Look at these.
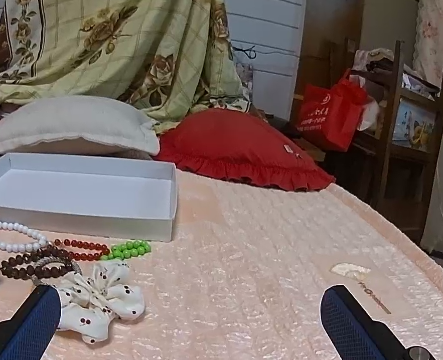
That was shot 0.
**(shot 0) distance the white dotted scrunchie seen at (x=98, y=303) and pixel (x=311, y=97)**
1.409 metres

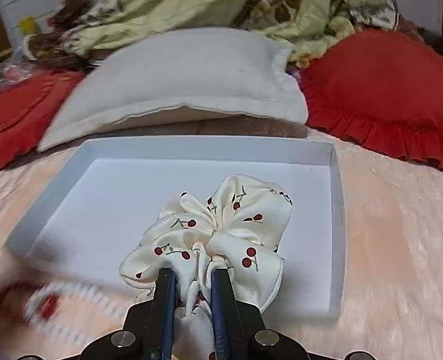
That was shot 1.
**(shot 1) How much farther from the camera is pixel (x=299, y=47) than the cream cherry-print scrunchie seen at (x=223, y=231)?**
0.681 metres

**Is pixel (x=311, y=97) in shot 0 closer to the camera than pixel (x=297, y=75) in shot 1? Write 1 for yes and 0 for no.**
0

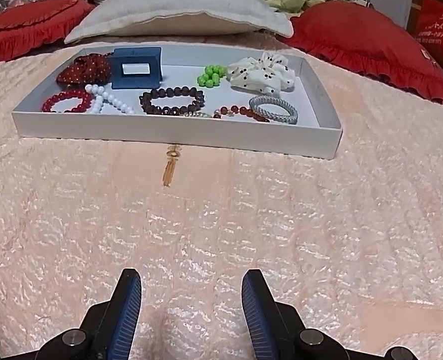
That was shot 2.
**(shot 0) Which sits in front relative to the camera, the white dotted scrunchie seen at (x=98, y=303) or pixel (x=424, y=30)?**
the white dotted scrunchie seen at (x=98, y=303)

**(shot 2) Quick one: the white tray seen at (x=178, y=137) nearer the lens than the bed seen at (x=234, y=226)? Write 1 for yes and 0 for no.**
0

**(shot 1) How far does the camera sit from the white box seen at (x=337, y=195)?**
0.299 metres

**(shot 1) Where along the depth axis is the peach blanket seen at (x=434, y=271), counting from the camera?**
0.231 metres

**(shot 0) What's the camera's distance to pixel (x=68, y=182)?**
0.498 metres

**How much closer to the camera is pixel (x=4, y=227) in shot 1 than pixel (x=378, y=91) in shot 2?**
0.101 metres

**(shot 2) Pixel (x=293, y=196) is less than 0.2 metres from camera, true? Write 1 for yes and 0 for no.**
0

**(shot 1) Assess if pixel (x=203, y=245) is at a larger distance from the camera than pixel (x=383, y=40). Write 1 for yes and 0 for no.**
0

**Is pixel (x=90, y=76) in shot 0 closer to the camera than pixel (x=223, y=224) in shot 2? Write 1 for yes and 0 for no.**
0

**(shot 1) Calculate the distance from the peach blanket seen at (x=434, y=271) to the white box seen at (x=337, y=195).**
0.127 metres

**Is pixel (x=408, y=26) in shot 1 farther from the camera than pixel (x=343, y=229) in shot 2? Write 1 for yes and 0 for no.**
1

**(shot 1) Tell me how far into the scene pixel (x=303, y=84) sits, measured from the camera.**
0.506 metres

